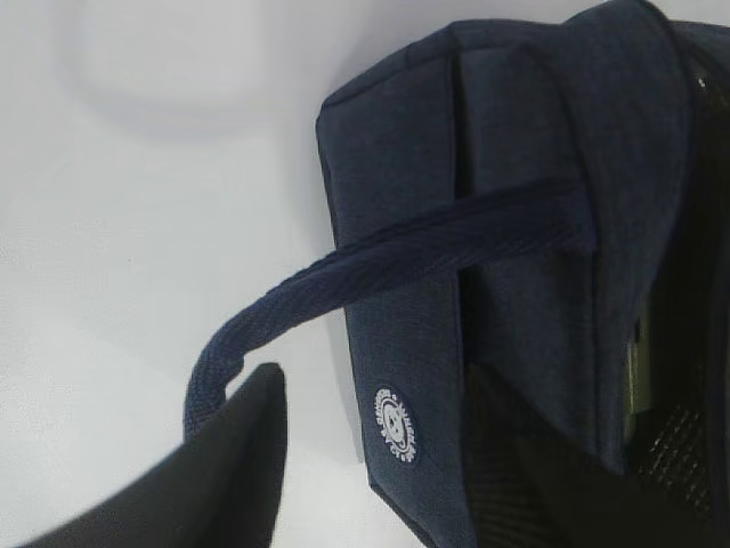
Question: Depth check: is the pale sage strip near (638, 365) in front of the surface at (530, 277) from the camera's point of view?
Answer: no

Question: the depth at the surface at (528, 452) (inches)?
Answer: 3.3 inches

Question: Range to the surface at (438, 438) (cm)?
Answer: 22.6 centimetres

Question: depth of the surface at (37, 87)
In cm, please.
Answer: 26.0 centimetres

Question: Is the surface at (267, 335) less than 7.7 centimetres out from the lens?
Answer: no

